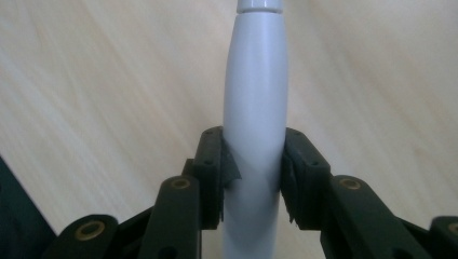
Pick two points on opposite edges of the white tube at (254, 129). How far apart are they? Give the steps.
True size ≈ 2.3 cm
Edges: (224, 129), (284, 129)
Size in pixels = 284 − 224 = 60 px
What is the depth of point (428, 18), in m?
0.20
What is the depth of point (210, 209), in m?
0.07
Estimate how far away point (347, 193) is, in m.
0.07
